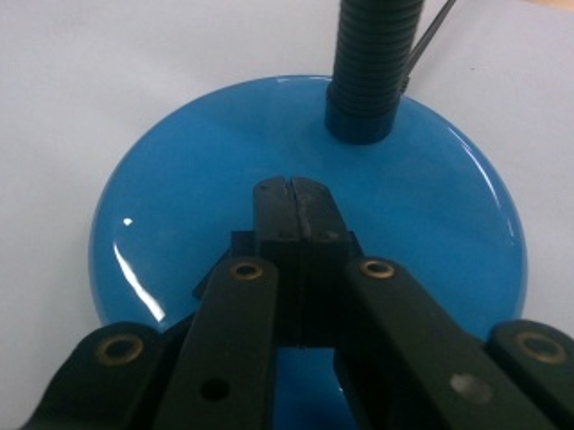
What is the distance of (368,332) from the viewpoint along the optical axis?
2.52 inches

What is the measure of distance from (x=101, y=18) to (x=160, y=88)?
0.088 m

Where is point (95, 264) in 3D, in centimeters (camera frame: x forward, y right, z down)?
(11.6, -5.9, 1.5)

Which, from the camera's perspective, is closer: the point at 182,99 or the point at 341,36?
the point at 341,36

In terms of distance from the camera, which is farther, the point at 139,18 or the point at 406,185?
the point at 139,18

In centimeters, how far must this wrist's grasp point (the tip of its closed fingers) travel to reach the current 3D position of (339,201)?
2.3

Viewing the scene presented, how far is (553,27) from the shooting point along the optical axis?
22.7 centimetres

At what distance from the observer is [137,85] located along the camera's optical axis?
0.194 meters

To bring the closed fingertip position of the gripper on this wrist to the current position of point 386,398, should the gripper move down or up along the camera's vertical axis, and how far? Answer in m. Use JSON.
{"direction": "down", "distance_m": 0.022}

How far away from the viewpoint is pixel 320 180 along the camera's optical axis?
131mm

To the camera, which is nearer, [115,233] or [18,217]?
[115,233]

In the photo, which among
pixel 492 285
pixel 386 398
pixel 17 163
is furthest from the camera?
pixel 17 163

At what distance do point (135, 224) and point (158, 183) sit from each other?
17mm

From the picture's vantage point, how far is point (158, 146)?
0.140 meters

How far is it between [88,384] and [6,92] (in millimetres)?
207

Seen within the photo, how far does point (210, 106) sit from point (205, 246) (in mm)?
63

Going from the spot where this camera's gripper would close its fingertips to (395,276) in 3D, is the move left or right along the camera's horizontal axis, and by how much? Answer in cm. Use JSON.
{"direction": "right", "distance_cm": 1.9}

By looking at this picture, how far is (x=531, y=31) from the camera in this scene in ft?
0.737

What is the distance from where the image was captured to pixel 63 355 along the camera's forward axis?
11.9cm

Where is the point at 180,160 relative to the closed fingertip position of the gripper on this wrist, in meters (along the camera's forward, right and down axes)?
(0.023, -0.039, -0.026)

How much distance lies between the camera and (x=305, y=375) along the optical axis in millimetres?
86

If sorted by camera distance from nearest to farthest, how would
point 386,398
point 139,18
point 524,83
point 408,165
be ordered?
point 386,398, point 408,165, point 524,83, point 139,18

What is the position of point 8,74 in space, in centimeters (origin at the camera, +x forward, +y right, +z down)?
(20.1, -15.3, -7.7)

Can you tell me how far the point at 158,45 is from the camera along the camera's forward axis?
0.704 ft

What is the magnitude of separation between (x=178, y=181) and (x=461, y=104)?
0.139 meters

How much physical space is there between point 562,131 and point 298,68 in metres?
0.123

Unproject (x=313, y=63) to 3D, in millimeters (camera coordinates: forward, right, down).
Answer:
(206, 13, -80)
